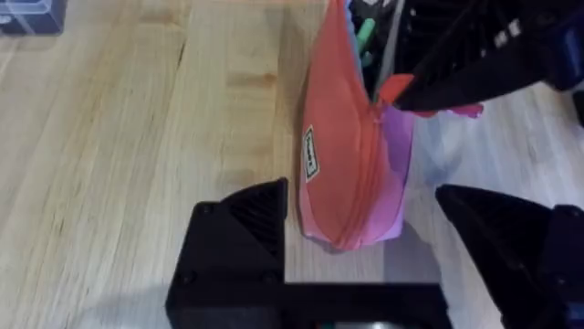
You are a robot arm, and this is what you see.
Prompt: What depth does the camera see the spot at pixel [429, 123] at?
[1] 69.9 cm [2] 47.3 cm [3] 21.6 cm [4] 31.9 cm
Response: 4

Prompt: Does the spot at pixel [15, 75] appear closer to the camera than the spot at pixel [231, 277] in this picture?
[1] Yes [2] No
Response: 2

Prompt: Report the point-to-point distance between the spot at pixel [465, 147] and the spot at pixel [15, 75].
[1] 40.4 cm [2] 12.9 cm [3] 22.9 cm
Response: 1

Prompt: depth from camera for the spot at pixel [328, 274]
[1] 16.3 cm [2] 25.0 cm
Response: 2

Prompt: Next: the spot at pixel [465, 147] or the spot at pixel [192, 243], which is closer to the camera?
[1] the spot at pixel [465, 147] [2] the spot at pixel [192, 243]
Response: 2

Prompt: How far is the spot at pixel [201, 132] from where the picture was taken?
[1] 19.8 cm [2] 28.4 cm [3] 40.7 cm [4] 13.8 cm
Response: 2

